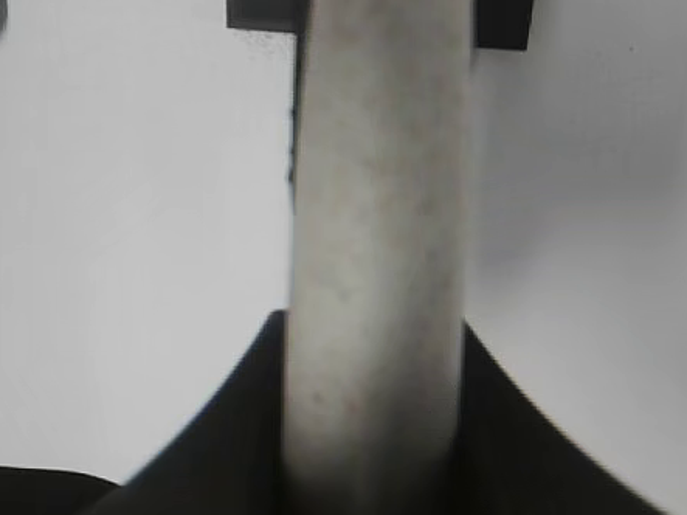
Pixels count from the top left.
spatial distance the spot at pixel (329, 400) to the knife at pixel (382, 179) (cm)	2.5
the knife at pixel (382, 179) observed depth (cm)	8.2
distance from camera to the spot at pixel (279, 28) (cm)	19.8
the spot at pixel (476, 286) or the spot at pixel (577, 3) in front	spot at pixel (577, 3)
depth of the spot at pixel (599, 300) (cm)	23.7
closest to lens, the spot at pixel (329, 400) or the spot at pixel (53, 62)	spot at pixel (329, 400)
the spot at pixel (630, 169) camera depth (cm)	21.6
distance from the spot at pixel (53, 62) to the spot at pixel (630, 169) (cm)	16.5
